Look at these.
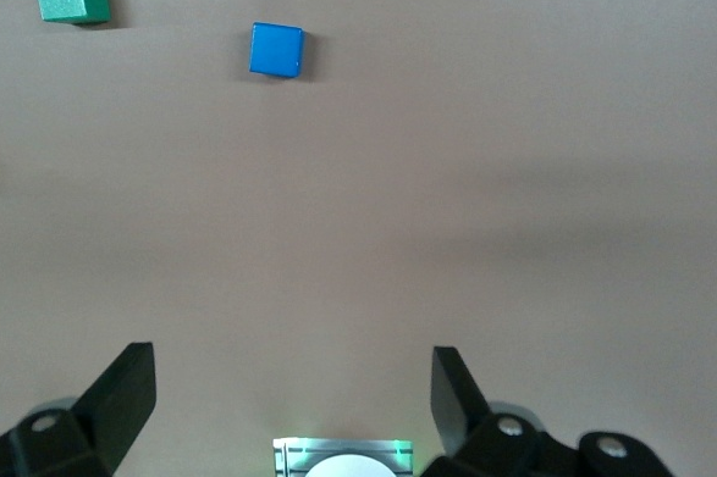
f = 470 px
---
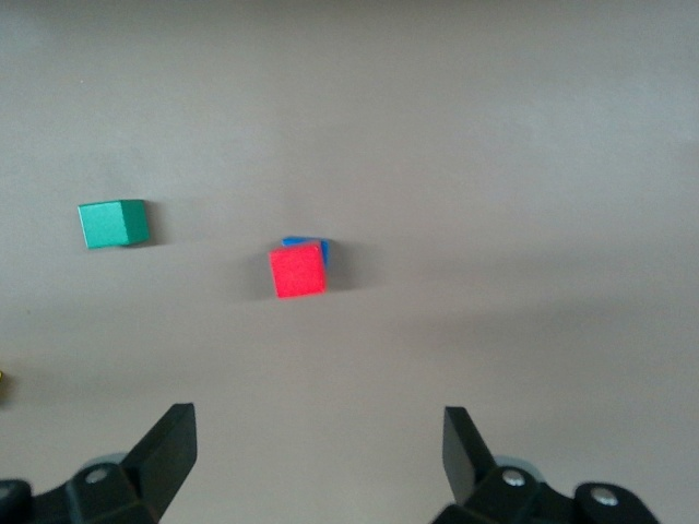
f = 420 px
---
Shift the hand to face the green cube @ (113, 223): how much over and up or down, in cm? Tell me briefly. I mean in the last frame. About 25.2 centimetres to the left and 6.9 centimetres up.
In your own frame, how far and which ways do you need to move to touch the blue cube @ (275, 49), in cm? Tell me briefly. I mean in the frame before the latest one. Move 4.1 centimetres to the left, 16.2 centimetres up and 34.4 centimetres forward.
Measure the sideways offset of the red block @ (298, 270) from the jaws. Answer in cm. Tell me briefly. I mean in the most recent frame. 4.0 centimetres to the left, roughly.
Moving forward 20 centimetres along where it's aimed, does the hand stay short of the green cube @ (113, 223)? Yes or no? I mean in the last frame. yes
